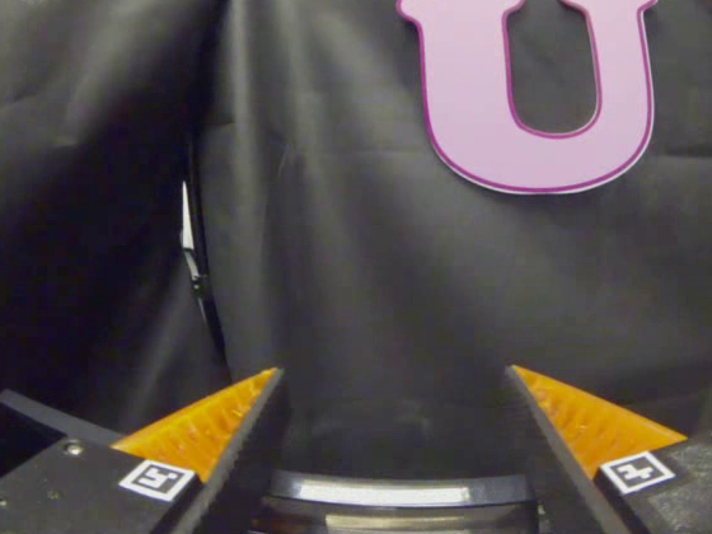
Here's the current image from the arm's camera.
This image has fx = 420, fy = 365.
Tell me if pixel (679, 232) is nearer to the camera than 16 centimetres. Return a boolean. false
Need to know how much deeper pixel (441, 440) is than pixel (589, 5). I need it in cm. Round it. around 19 centimetres
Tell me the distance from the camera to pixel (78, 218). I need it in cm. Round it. around 27 centimetres
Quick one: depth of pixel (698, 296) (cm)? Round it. around 38 centimetres
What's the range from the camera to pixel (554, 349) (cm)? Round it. around 45 centimetres
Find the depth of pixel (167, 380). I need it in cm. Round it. around 39 centimetres
